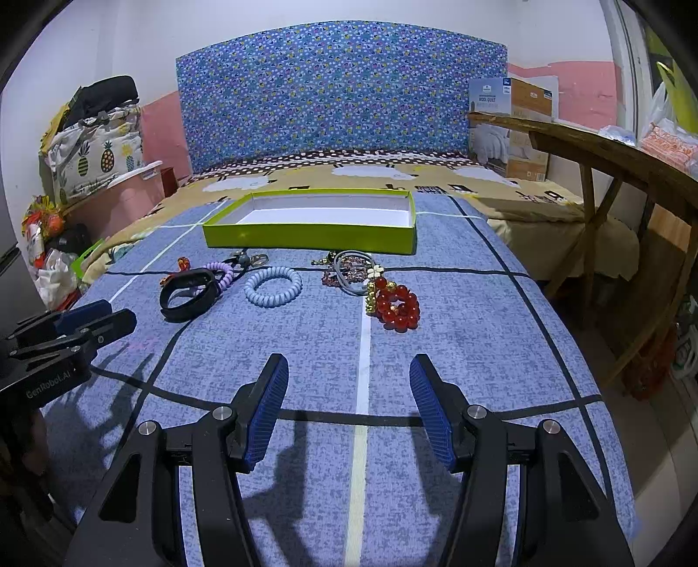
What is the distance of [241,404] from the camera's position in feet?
0.258

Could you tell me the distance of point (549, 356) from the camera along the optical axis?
16.1 centimetres

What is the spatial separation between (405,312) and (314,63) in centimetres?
148.7

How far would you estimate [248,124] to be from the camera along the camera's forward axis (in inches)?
47.64

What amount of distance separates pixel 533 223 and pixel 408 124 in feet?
3.333

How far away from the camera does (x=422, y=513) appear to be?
0.092 metres

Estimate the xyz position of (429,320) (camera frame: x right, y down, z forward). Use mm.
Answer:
(65, 22, 206)

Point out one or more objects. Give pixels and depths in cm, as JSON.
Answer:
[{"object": "blue bedspread", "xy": [458, 332], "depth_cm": 19.2}]

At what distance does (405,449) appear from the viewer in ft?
0.402

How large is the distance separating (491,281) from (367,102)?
1368 millimetres

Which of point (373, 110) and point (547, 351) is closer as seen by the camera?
point (547, 351)

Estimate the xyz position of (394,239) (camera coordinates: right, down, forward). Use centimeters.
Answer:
(5.1, -5.8, 28.6)

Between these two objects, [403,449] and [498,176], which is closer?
[403,449]

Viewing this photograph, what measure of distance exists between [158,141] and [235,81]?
0.615 m

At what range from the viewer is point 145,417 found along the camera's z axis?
12.7cm

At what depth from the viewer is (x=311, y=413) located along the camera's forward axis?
0.143 metres

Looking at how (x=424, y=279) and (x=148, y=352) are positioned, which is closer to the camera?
(x=148, y=352)

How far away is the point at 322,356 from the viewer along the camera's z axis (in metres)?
0.180
